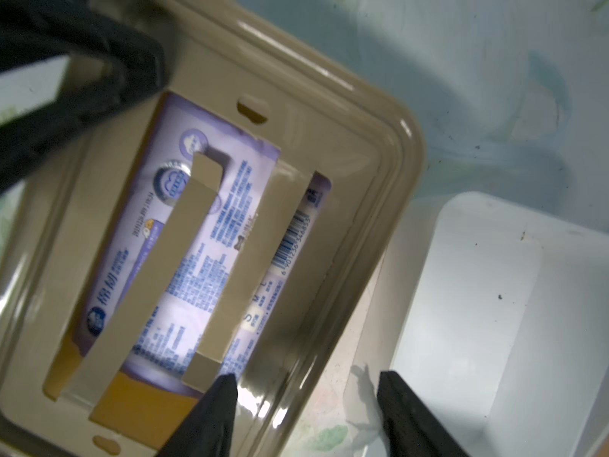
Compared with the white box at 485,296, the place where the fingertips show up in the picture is lower.
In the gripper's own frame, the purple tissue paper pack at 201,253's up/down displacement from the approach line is 2.7 cm up.
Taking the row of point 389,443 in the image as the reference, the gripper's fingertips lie above it.
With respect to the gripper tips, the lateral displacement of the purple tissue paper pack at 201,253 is 4.8 cm left.
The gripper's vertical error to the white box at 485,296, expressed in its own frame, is 4.5 cm down.
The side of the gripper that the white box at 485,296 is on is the right.
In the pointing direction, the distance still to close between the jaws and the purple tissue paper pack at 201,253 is 4.2 cm.
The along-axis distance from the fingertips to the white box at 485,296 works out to 10.3 cm.
